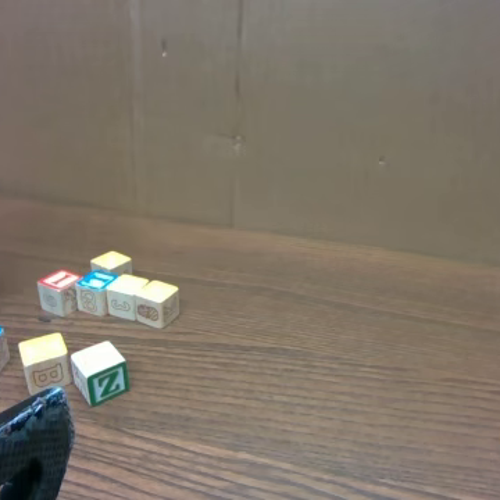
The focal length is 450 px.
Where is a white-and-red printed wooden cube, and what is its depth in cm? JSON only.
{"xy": [57, 290], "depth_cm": 41.5}
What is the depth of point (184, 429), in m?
0.317
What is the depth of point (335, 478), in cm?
29.2
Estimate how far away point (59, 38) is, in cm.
58.7
